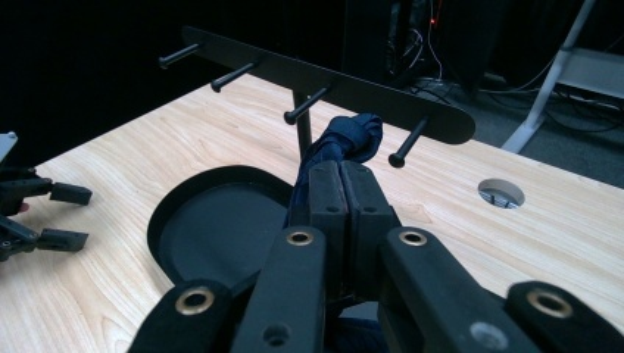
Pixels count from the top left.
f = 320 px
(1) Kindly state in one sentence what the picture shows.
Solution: The picture shows a black robotic gripper holding dark blue fabric in front of a black stand with pegs on a light wooden table.
(2) How far is the knotted dark-blue cloth strap at 346,140 from me, looking through this camera?
Solution: 14.4 cm
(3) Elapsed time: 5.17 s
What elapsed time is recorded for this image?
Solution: The recorded elapsed time is 5.17 s.
(4) Checking: how far is the black metal hook rail at 324,81 from my camera right now?
Solution: 20.8 cm
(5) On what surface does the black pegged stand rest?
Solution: The stand rests on the light wood-grain table.
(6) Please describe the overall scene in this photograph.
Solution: A black robotic gripper reaches over a light wood-grain table and holds a dark blue piece of fabric near a black stand with four pegs. Part of a second gripper is visible at the left edge. Behind the table, the background is dark, with cables and a pale support leg visible on the right.
